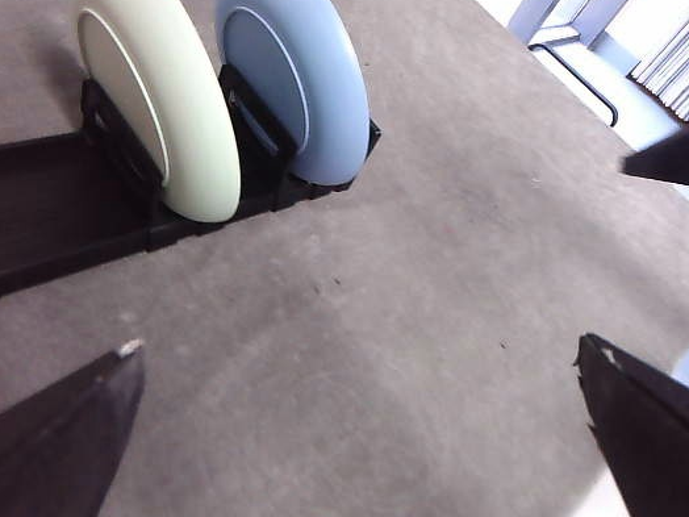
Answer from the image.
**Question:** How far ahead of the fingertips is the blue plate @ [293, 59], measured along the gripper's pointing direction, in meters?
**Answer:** 0.318 meters

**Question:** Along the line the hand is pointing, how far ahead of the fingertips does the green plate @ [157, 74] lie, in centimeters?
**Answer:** 23.3 centimeters

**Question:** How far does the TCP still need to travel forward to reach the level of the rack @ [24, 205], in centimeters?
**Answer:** 29.7 centimeters

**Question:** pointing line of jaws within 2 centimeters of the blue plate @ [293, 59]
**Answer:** no

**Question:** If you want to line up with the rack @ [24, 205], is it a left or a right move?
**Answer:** left

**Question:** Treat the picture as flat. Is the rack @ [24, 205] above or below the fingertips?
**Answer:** above

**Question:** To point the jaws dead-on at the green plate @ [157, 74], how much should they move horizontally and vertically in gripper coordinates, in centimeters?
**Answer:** left: 11.5 centimeters, up: 2.7 centimeters

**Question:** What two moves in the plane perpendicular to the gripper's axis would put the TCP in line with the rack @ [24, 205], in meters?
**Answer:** left: 0.242 meters, down: 0.074 meters

